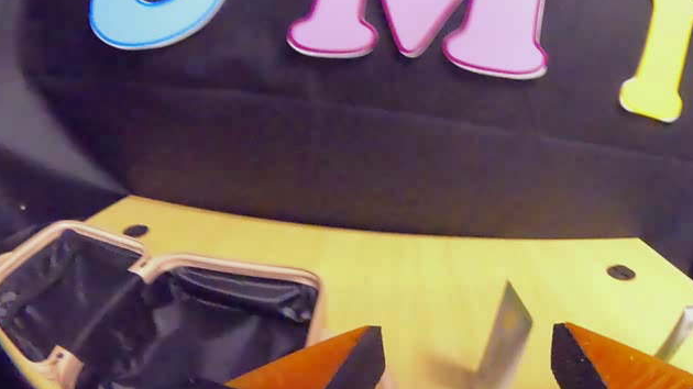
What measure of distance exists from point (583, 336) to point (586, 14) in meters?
0.52

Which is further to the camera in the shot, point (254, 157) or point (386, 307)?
point (254, 157)

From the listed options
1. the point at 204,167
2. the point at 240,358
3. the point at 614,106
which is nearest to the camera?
the point at 240,358

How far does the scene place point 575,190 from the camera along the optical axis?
1.700ft

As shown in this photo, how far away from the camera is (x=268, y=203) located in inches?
24.35

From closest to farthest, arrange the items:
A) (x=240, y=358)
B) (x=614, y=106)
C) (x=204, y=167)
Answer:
(x=240, y=358) < (x=614, y=106) < (x=204, y=167)

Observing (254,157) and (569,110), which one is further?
(254,157)

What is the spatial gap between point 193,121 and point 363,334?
1.729ft

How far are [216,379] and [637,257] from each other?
0.72 meters

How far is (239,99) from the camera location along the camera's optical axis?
0.52 metres

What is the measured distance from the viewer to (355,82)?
48.1 cm

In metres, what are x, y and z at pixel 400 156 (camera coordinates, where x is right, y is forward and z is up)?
(0.083, 0.535, 0.066)

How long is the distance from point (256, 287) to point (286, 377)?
0.32 metres

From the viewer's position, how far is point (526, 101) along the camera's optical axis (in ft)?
1.49

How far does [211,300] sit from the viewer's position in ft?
1.37

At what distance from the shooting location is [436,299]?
1.497 ft

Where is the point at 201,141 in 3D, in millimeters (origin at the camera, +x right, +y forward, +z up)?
(-257, 570, 94)

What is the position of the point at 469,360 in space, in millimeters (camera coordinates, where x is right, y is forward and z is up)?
(121, 343, -219)

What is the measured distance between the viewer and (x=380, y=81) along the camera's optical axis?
47.5 centimetres

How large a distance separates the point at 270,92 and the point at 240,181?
188 mm

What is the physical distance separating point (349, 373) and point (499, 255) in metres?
0.51

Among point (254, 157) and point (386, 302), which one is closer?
point (386, 302)

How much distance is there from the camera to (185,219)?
2.101 ft
